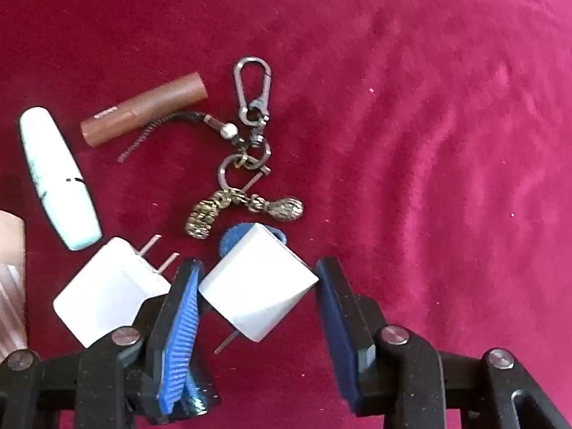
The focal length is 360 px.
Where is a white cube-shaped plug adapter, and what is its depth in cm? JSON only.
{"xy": [262, 278], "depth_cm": 10.1}
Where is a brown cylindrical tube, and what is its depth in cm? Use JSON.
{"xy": [183, 92], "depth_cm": 19.3}
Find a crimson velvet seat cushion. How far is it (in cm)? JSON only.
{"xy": [459, 129], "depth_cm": 20.4}
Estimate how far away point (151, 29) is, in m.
0.220
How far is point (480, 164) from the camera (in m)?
0.199
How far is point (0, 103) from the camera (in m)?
0.206
